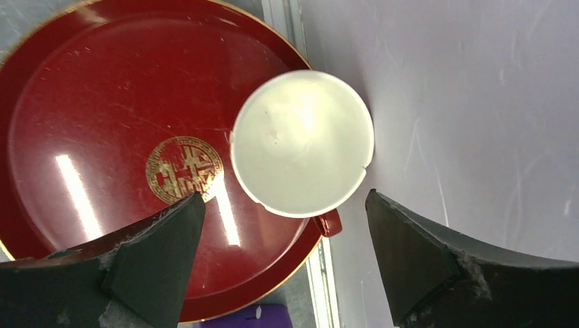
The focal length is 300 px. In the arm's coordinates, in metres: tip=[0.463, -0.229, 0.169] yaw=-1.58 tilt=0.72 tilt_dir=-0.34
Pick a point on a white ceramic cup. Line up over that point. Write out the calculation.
White ceramic cup: pixel (302, 138)
Where the gripper would land: (253, 162)
Offset right in the image: about 0.054 m
Offset up in the image: about 0.013 m
Image right, in the arm's axes = (cos(yaw), sin(yaw)) = (cos(-1.58), sin(-1.58)) = (-0.009, -1.000)
Image up, in the arm's axes = (-sin(yaw), cos(yaw)) = (1.000, -0.009)
Move = offset right * image right + offset up * image up = 0.054 * (-0.009, -1.000) + 0.013 * (1.000, -0.009) = (0.013, -0.054) m
Target = tip + move = (0.463, -0.229) + (0.013, -0.054) = (0.476, -0.283) m
Distance to move = sqrt(0.013^2 + (-0.054)^2) = 0.056 m
Already lined up (within 0.02 m)? 0.056 >= 0.02, so no
